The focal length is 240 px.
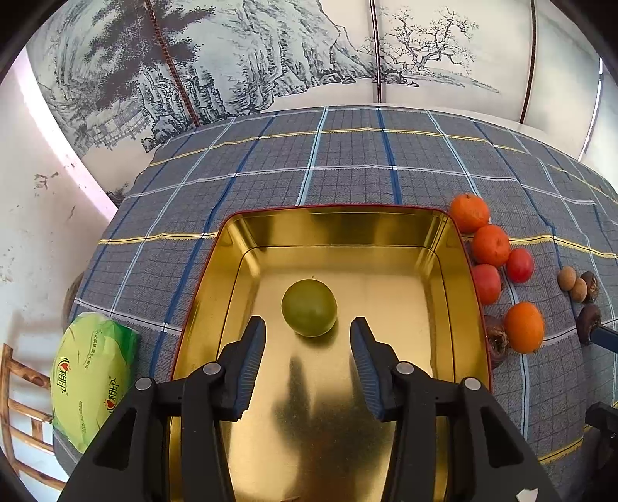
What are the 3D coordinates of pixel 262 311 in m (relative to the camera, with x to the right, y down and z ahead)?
(-0.035, 0.039, 0.181)

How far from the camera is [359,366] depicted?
3.74 inches

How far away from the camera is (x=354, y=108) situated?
0.384 metres

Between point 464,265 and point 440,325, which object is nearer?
point 464,265

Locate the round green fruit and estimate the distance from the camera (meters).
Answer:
(309, 308), 0.143 meters

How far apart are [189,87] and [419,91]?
58.8 cm

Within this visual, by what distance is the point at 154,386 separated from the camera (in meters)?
0.063

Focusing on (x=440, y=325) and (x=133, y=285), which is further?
(x=133, y=285)

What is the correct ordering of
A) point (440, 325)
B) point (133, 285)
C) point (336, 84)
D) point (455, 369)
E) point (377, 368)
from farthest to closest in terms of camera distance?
point (336, 84) → point (133, 285) → point (440, 325) → point (455, 369) → point (377, 368)

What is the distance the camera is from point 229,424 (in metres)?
0.134

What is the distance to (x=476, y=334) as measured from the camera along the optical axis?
0.105 m

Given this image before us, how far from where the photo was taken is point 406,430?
4.9 cm

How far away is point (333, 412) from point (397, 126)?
0.393 meters

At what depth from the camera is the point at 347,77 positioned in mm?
447

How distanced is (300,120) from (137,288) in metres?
0.375

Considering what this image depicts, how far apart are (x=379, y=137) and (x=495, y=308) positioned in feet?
0.913

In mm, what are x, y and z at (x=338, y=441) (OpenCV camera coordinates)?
(20, 115, 120)

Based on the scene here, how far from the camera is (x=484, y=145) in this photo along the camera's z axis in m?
0.278

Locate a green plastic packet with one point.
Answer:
(93,379)
